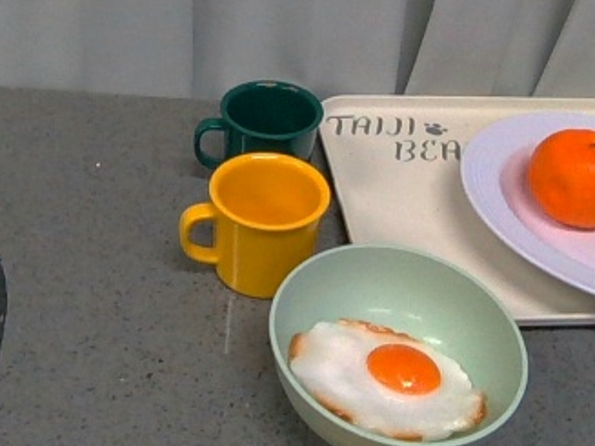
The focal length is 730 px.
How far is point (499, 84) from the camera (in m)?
0.684
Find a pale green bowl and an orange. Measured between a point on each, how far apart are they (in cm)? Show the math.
Pale green bowl: pixel (392, 286), depth ≈ 43.8 cm
Orange: pixel (583, 173), depth ≈ 51.7 cm
Difference across the image ≈ 16.7 cm
Depth difference = 51.7 - 43.8 = 7.9 cm
Straight-line distance = √(difference across the image² + depth difference²) = √(16.7² + 7.9²) = 18.5 cm
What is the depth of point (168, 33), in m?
0.645
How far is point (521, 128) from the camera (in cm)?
63.6
